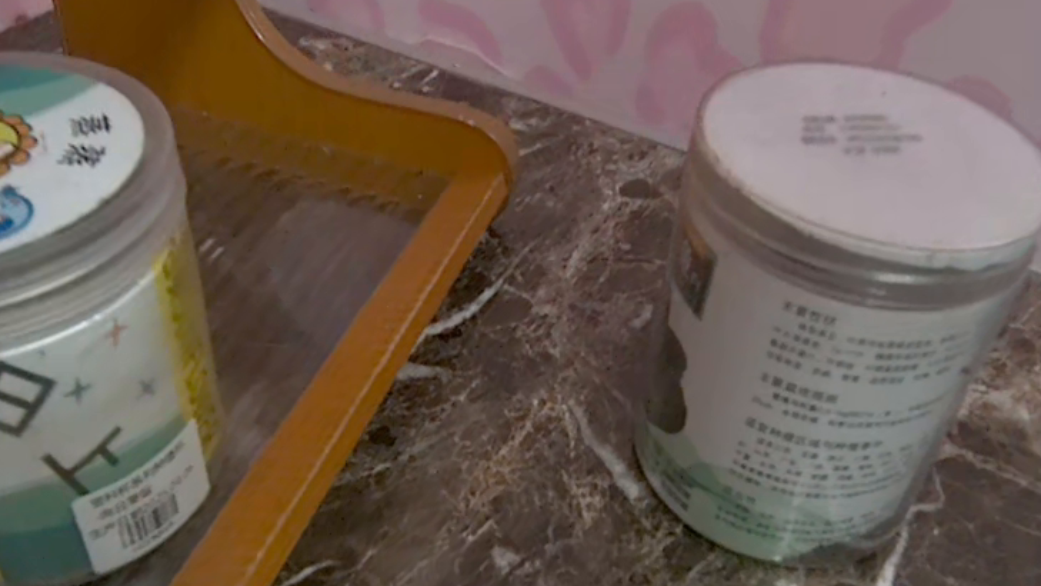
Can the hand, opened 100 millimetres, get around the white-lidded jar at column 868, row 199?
yes

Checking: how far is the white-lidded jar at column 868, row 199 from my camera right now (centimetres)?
21 centimetres

